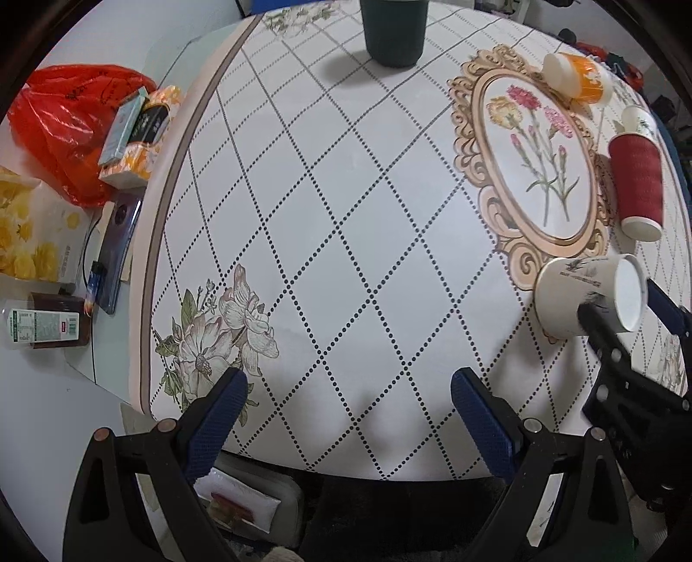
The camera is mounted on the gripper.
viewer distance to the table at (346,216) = 22.1 cm.
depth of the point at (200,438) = 6.6 cm.
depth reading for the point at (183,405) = 22.9 cm.
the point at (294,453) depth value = 21.1 cm.
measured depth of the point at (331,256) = 22.0 cm.
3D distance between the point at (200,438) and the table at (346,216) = 19.7 cm.
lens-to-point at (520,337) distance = 19.6 cm.
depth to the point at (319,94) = 23.4 cm.
